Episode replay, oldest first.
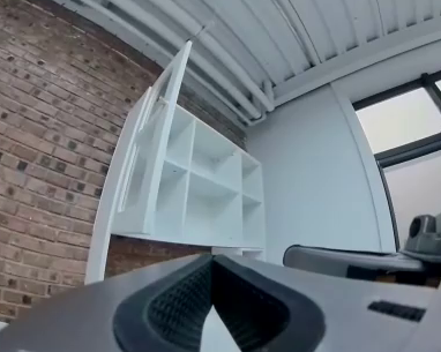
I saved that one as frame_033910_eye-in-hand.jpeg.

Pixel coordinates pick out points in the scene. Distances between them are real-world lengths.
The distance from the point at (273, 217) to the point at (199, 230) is 0.74 metres.
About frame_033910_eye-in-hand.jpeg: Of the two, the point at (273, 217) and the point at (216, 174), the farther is the point at (273, 217).
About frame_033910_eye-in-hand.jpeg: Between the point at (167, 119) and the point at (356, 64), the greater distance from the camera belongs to the point at (356, 64).
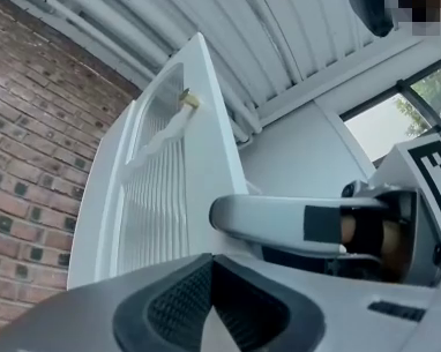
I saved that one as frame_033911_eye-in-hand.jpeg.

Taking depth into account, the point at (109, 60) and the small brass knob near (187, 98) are 1.15 metres apart.
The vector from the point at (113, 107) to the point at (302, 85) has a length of 1.70 metres.
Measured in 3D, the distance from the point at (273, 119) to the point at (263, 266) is 1.85 metres.
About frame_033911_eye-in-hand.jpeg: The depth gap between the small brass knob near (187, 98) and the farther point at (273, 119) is 1.55 metres.
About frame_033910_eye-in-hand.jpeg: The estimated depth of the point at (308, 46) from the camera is 1.33 metres.
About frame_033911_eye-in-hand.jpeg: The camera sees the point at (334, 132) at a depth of 1.36 metres.
